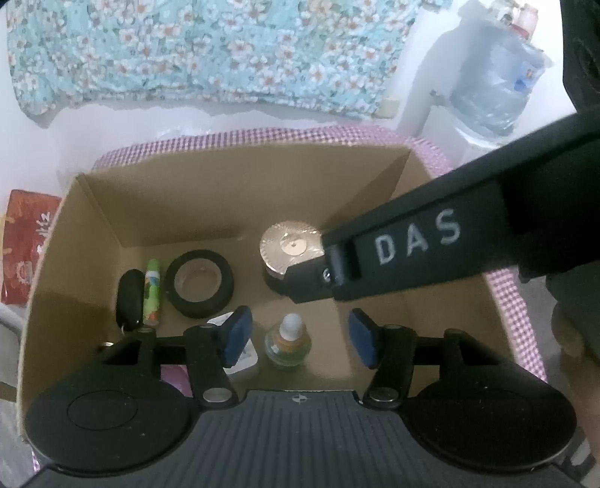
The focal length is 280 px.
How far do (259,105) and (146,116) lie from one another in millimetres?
367

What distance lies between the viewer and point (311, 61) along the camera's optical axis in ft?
2.275

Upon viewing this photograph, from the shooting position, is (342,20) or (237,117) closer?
(342,20)

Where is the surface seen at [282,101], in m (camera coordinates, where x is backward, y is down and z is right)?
(-0.784, -0.444, -0.053)

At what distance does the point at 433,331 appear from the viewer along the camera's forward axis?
0.683ft

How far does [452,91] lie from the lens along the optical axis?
0.789 metres

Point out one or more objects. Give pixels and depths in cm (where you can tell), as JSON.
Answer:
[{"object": "gold-lidded jar", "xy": [290, 248], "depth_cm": 24.8}, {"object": "green tube", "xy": [152, 291], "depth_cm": 24.7}, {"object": "black tape roll", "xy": [200, 282], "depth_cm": 27.1}, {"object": "black fob", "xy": [129, 300], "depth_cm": 23.8}, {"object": "small green dropper bottle", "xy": [288, 343]}, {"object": "white packet", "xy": [244, 356]}]

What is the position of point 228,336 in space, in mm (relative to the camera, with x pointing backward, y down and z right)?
(-103, 34, -27)

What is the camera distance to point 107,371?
0.060 meters

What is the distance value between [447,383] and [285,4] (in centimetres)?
81.5

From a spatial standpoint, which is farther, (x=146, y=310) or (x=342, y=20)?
(x=342, y=20)

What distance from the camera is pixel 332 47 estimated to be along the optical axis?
2.176 feet

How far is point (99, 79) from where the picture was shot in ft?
1.829

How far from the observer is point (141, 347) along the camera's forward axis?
3.09 inches

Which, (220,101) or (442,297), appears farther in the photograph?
(220,101)

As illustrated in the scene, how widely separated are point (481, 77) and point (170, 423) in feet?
3.272

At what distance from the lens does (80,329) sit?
181 millimetres

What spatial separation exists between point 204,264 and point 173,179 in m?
0.091
